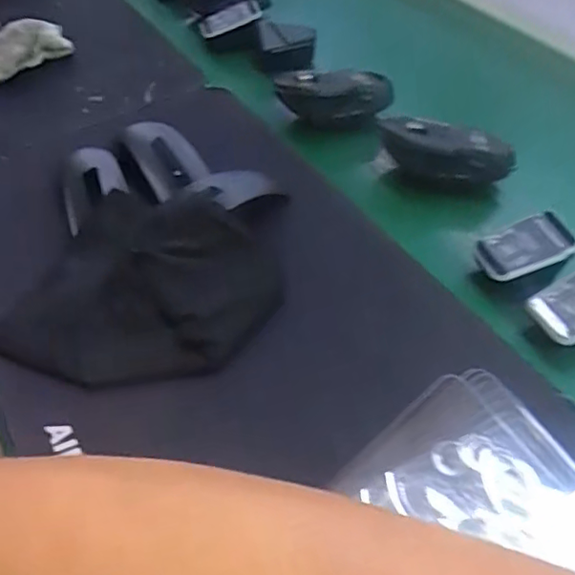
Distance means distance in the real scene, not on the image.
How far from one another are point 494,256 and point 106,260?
0.29 metres

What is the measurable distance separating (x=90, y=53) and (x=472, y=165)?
0.45 metres

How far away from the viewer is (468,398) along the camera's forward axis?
0.19 m

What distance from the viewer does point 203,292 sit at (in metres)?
0.39

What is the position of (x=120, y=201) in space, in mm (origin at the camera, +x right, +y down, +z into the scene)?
(-135, -70, 465)

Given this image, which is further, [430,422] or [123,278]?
[123,278]

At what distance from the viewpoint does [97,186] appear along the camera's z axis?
46.8cm

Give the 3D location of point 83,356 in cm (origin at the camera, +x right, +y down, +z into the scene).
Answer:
(-13.8, 4.7, 38.7)

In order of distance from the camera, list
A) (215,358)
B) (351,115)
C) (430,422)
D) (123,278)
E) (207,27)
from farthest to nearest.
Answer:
(207,27)
(351,115)
(123,278)
(215,358)
(430,422)

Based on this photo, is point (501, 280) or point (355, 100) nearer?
point (501, 280)

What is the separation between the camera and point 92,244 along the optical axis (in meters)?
0.44

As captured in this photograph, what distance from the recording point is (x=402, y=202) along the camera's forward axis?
1.778ft

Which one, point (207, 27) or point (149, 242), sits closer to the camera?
point (149, 242)

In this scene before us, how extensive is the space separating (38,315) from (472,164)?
0.37 metres

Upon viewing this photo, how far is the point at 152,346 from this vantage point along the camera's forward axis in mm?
382

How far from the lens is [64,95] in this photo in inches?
23.06

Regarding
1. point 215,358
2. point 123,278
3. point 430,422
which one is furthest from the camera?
point 123,278

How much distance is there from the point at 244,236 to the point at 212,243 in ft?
0.08

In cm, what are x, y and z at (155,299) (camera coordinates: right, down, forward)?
(-9.2, 0.8, 40.1)

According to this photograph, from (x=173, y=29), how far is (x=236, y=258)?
507mm

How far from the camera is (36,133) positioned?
54.3cm

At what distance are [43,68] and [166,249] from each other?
1.152ft

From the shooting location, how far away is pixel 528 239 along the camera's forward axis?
430 millimetres
